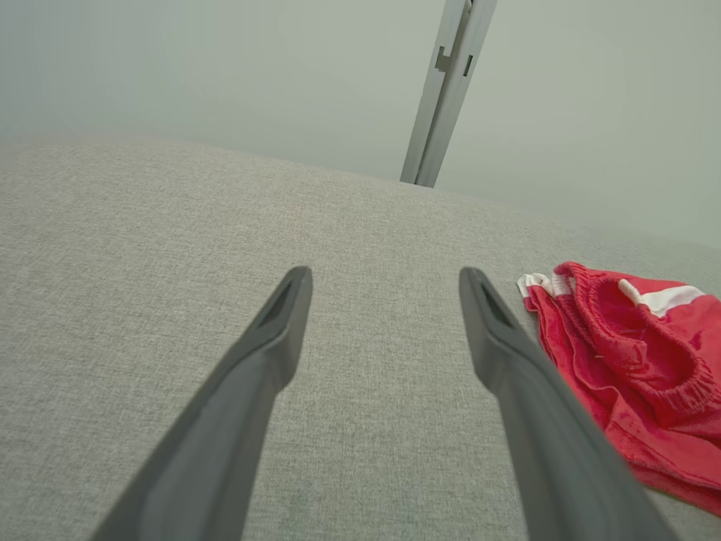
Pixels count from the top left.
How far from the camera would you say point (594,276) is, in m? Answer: 0.258 metres
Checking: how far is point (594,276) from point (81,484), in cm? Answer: 31.6 centimetres
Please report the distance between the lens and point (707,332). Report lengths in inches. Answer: 8.9 inches
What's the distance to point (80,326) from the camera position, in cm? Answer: 20.2 centimetres
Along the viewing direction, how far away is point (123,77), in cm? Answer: 61.7 centimetres
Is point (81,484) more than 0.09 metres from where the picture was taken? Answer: yes
